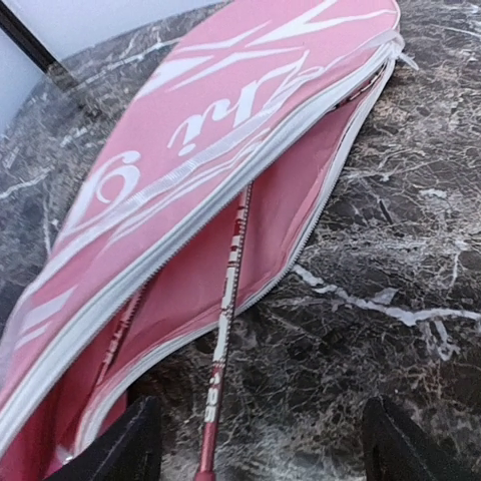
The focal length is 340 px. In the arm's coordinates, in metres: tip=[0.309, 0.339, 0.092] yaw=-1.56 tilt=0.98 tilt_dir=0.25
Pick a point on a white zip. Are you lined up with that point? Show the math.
White zip: at (157, 353)
Spot straight below the gripper: (312, 411)
Offset right in the image ~ -0.084 m
Offset up in the image ~ 0.031 m
Image right, in the arm's axes = (cos(yaw), sin(yaw)) = (cos(-1.56), sin(-1.56)) = (0.011, -1.000)
Image up, in the arm's axes = (-sin(yaw), cos(yaw)) = (1.000, 0.011)
Move = offset right * image right + offset up * image up = -0.084 * (0.011, -1.000) + 0.031 * (1.000, 0.011) = (0.030, 0.084) m
Target = tip + move = (0.309, 0.339) + (0.030, 0.084) = (0.339, 0.423) m
Length of the move = sqrt(0.030**2 + 0.084**2) = 0.089 m
Lined up (within 0.02 m)? 0.089 >= 0.02, so no
